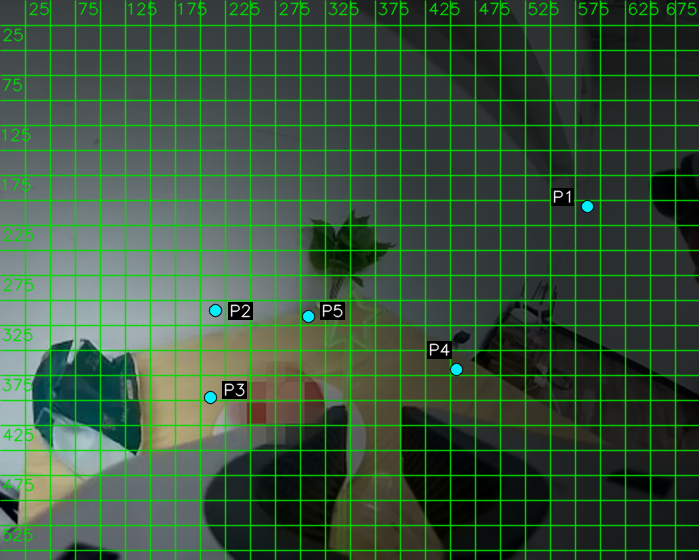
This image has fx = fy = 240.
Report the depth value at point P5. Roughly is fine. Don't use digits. Forty-seven centimetres
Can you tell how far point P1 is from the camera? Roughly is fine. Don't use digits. One hundred sixty-two centimetres
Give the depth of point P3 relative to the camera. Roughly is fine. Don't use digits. Twenty-seven centimetres
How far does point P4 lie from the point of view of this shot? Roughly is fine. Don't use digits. Thirty-five centimetres
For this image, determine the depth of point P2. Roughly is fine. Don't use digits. Thirty-eight centimetres
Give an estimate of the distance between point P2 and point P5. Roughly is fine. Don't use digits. Seventeen centimetres
